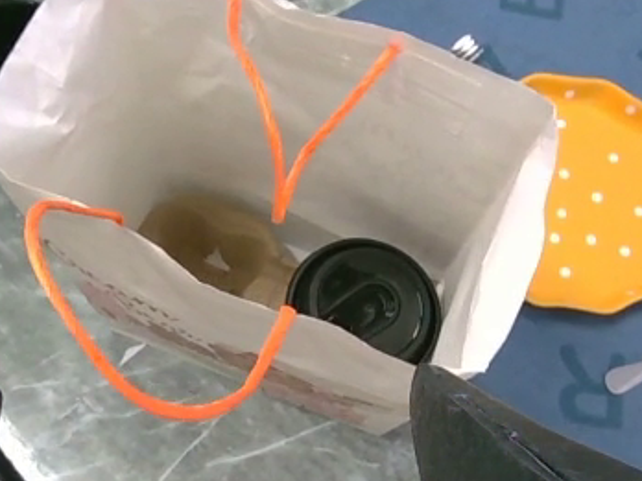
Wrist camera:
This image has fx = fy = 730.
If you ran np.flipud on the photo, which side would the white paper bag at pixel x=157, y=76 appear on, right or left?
Left
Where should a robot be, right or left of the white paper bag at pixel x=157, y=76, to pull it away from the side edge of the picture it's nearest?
Right
